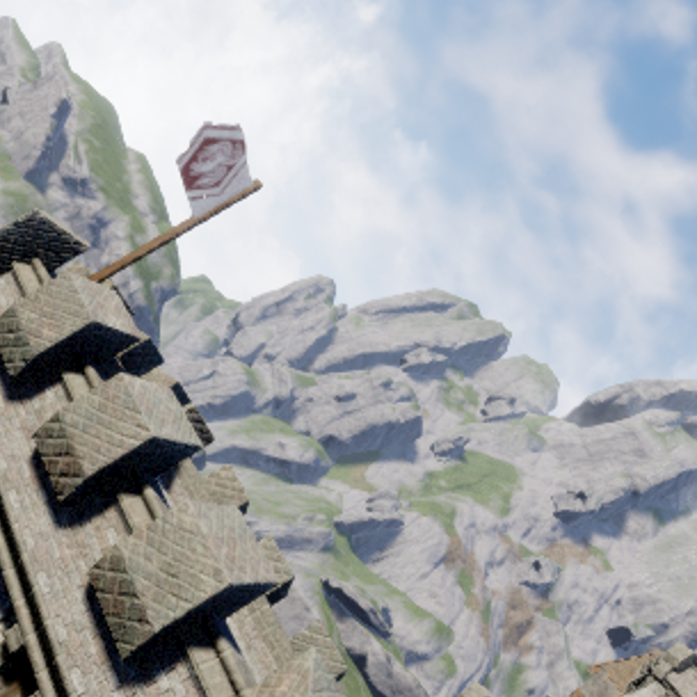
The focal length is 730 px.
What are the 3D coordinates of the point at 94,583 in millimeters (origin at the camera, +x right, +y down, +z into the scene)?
(-3696, 3328, 10288)

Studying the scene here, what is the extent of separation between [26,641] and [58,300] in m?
5.51

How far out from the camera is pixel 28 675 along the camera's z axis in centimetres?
1048

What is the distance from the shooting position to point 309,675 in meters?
9.85

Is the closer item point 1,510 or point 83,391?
point 1,510

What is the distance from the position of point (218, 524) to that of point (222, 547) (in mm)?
440

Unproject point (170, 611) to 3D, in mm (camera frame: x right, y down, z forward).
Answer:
(-2470, 3466, 9837)

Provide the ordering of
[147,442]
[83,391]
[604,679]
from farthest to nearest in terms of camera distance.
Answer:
[604,679] > [83,391] > [147,442]

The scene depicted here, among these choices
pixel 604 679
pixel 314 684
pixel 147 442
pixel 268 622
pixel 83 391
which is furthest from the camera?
pixel 604 679

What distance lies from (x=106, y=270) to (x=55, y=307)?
229cm

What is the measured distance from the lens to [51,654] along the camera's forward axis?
400 inches

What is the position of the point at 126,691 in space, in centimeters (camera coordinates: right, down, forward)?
(-306, 455, 988)

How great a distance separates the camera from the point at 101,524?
11.0 metres

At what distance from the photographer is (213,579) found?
32.8 ft

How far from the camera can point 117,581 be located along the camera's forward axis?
1015cm

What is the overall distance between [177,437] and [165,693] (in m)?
3.60

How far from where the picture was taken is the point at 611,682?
72.8 meters

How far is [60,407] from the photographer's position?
39.3 feet

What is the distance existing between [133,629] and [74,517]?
6.99ft

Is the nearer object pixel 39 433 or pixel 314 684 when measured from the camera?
pixel 314 684

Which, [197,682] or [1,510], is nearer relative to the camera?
[197,682]

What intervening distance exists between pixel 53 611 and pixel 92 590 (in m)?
0.63

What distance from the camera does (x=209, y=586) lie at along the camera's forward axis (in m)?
9.96
